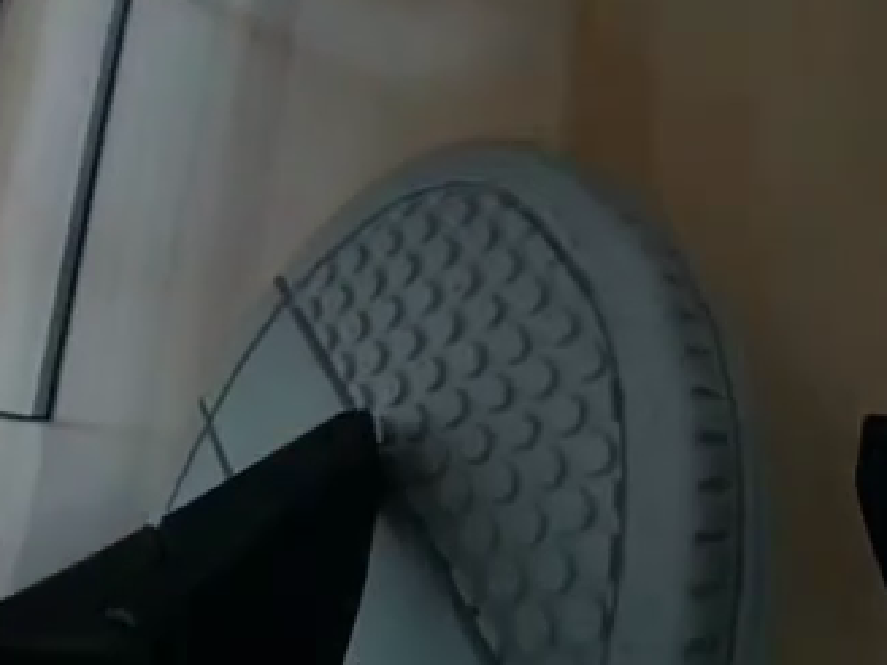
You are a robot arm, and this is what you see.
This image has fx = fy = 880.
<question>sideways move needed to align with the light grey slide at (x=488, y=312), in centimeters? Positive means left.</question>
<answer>+1.6</answer>
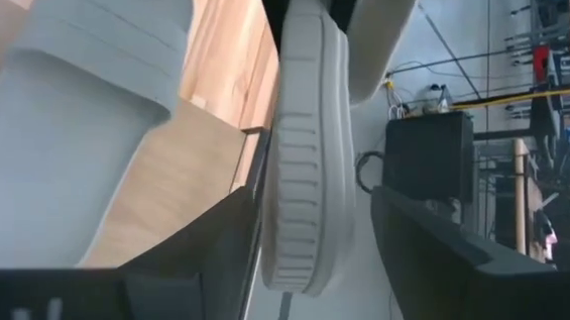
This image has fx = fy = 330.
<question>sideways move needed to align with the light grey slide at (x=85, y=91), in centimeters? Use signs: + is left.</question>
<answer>+14.0</answer>
